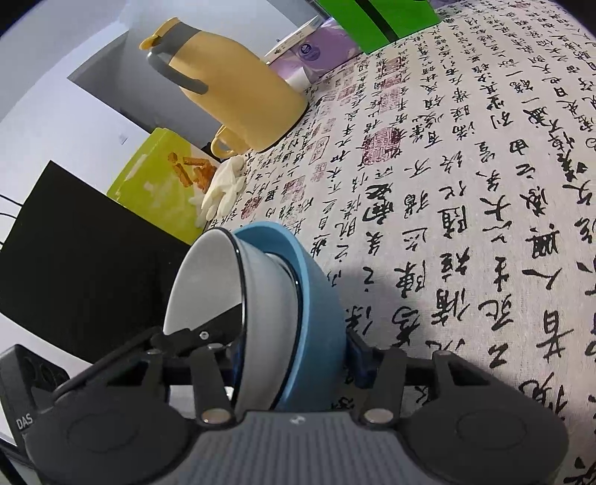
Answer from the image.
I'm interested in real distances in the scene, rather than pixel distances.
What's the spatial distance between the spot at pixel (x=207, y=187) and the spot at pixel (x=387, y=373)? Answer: 547 mm
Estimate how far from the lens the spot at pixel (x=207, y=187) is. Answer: 536 mm
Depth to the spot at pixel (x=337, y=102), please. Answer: 375 mm
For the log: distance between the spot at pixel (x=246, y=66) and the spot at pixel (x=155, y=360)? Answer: 473 mm
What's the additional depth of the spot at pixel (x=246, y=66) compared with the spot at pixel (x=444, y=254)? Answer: 218 mm
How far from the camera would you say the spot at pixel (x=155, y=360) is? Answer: 78 mm
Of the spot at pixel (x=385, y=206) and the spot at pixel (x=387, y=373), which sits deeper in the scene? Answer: the spot at pixel (x=385, y=206)
